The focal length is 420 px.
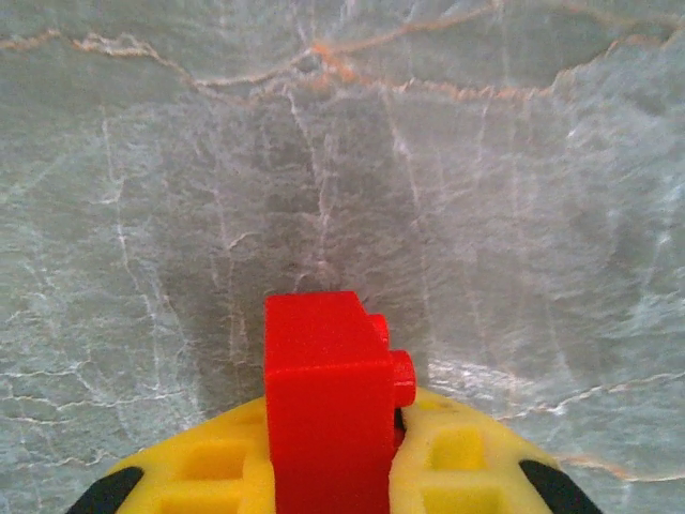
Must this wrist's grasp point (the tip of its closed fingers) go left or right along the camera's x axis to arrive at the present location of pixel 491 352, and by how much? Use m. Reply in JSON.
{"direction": "right", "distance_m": 0.036}

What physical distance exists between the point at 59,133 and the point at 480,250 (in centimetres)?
9.2

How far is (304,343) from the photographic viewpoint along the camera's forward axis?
0.070 m

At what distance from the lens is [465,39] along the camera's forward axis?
3.31 inches

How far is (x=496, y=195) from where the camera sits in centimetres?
9.2

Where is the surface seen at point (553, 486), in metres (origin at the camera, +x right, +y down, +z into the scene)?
(0.029, 0.031, 0.056)

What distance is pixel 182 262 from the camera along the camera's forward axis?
92 mm

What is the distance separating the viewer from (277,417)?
63mm

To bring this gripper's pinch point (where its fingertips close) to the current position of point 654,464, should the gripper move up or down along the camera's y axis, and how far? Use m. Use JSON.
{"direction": "down", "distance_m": 0.020}

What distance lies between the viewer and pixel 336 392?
6.3 cm

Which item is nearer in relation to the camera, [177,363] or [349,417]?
[349,417]

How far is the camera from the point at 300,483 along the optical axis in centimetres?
6.7

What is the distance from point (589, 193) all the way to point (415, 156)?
4.0 cm

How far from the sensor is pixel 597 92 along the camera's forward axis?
88 mm

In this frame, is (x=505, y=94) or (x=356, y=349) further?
(x=505, y=94)

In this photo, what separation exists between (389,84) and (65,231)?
0.246ft

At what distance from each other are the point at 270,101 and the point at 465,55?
4.1 cm

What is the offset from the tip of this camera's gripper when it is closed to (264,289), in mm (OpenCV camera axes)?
(-17, -28, 1)

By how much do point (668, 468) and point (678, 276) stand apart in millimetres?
53

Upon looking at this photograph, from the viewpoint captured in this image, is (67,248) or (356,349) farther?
(67,248)

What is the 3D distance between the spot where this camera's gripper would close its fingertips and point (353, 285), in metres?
0.029

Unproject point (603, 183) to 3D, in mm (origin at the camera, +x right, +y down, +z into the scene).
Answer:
(59, -16, 92)

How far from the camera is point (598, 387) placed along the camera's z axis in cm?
10.4

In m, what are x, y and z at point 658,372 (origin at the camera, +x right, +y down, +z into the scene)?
(0.080, 0.028, 0.104)
